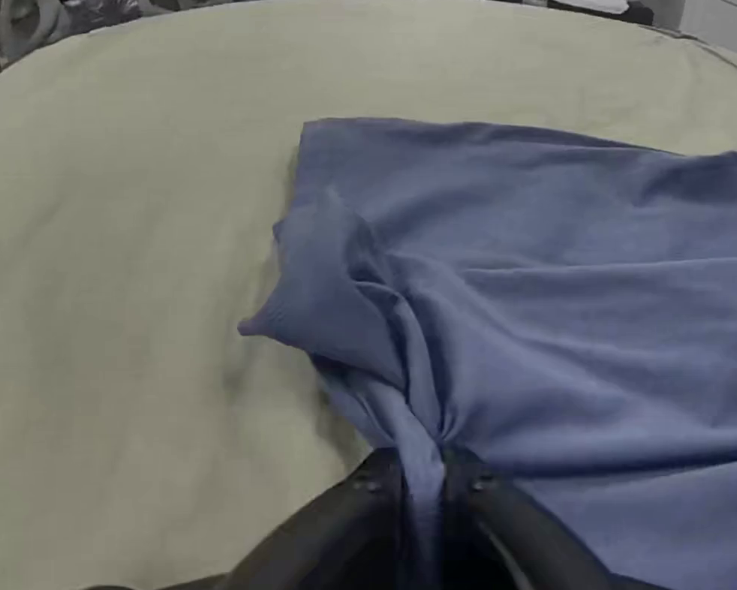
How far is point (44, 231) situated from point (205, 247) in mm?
127

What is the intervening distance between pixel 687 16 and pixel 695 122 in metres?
2.96

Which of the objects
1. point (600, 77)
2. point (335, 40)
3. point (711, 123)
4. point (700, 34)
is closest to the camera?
point (711, 123)

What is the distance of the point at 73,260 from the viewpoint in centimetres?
19.8

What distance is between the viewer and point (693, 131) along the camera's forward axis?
0.954 ft

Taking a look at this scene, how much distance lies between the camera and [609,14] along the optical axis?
2.01m

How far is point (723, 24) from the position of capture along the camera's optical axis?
5.981ft

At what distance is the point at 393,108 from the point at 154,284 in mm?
211

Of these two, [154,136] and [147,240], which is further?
[154,136]

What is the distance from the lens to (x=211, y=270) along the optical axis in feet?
0.61

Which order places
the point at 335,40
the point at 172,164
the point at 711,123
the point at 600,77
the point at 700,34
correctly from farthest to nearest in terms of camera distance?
the point at 700,34 > the point at 335,40 > the point at 600,77 > the point at 711,123 > the point at 172,164

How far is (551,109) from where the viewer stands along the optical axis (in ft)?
0.99

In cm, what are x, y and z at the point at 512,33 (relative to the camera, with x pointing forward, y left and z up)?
(49.6, -19.2, 36.4)

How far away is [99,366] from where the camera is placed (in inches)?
6.15

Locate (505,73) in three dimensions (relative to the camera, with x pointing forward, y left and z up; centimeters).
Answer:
(36.4, -13.0, 21.6)

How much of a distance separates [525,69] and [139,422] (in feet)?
1.44

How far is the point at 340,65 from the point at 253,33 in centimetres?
23.2

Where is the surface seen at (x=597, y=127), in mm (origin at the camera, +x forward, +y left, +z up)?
(280, -174, 129)

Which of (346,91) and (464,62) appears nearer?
(346,91)

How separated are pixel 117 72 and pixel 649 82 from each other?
66.0 centimetres

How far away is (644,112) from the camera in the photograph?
0.31 m

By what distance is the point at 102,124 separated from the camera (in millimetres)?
325

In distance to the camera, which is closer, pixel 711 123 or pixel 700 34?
pixel 711 123
